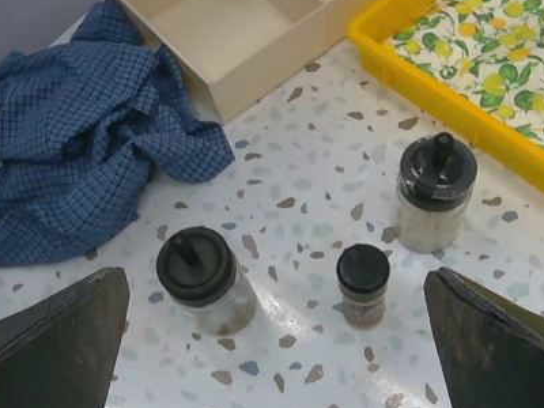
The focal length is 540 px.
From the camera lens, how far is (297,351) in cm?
48.9

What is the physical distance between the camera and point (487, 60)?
0.58 metres

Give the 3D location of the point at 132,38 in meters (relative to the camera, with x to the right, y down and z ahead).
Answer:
(-0.178, -0.210, 0.687)

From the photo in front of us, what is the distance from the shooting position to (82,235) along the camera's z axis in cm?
53.5

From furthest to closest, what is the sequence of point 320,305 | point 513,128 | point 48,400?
1. point 513,128
2. point 320,305
3. point 48,400

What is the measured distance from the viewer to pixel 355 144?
1.935 ft

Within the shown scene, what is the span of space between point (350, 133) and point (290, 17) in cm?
19.1

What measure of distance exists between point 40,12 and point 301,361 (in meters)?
0.59

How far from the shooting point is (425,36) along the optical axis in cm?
61.2

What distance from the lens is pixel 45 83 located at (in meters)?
0.60

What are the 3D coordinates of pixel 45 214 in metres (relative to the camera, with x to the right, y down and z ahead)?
(-0.218, 0.010, 0.517)

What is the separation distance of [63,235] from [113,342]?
17.00 inches

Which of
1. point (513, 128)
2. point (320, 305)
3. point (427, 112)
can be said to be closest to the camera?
point (320, 305)

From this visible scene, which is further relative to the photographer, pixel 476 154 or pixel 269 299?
pixel 476 154

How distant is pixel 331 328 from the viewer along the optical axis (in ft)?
1.62

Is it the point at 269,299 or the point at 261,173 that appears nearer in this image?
the point at 269,299

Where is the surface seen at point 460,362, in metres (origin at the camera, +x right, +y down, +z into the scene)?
(0.043, 0.036, 0.119)

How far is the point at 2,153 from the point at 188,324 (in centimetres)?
27.8

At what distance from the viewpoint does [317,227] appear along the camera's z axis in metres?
0.55

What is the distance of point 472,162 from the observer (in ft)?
1.42

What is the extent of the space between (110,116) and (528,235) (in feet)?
1.44

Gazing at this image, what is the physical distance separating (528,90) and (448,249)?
0.19 m

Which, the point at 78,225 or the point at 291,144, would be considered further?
the point at 291,144
